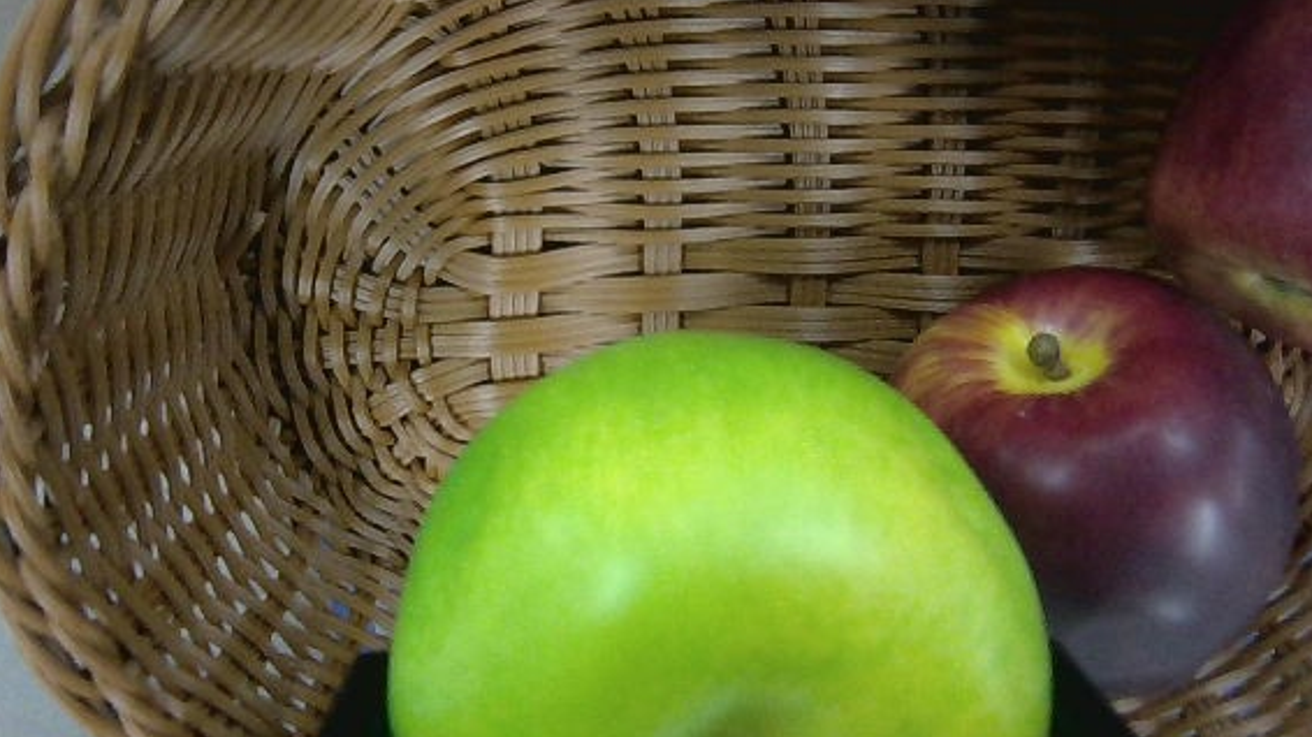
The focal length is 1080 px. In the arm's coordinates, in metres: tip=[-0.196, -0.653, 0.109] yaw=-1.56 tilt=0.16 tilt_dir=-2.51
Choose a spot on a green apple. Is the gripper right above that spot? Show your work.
Green apple: at (719, 606)
Going straight down, the gripper lands at: (701, 683)
Gap right in the image ~ -0.003 m
Gap up in the image ~ 0.028 m
Image right, in the arm's axes = (cos(yaw), sin(yaw)) = (cos(-1.56), sin(-1.56)) = (0.011, -1.000)
Image up, in the arm's axes = (-sin(yaw), cos(yaw)) = (1.000, 0.011)
Move = gap right * image right + gap up * image up = -0.003 * (0.011, -1.000) + 0.028 * (1.000, 0.011) = (0.028, 0.003) m
Goal = tip + move = (-0.196, -0.653) + (0.028, 0.003) = (-0.168, -0.650) m
Length of the move = sqrt(0.028**2 + 0.003**2) = 0.028 m
Lined up (within 0.02 m)? 0.028 >= 0.02, so no
